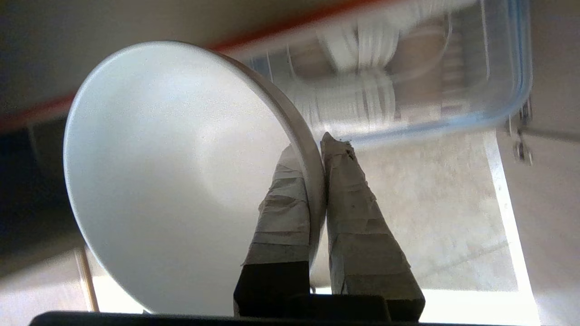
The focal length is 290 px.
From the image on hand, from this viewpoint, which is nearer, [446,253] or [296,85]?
[296,85]

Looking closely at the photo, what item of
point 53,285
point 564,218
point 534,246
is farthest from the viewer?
point 53,285

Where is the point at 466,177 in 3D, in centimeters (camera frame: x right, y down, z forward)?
(35.1, 2.7, 58.0)

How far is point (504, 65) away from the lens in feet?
0.926

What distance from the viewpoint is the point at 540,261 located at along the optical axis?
0.441 m

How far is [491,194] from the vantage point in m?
0.567

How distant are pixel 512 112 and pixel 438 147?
32.4cm

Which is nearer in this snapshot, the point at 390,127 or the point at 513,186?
the point at 390,127

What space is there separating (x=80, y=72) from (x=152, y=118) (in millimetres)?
154

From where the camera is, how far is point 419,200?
0.618 meters

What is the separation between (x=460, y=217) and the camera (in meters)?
0.594

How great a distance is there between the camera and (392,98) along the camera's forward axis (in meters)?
0.346

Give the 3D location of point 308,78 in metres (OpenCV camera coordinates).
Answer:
(0.022, -0.109, 0.370)

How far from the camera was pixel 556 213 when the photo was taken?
1.111 ft

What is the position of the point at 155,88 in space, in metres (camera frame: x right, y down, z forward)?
(-0.061, -0.034, 0.130)

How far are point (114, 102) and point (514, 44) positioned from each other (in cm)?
33.5

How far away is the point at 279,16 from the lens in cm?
17.1

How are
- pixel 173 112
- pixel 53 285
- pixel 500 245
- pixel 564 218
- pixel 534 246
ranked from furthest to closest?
pixel 53 285 → pixel 500 245 → pixel 534 246 → pixel 564 218 → pixel 173 112

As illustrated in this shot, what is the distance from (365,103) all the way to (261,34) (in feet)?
0.684

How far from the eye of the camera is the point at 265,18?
17.3cm

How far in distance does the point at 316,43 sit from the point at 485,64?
0.189 m

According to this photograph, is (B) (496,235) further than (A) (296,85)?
Yes

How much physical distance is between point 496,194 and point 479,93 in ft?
1.186
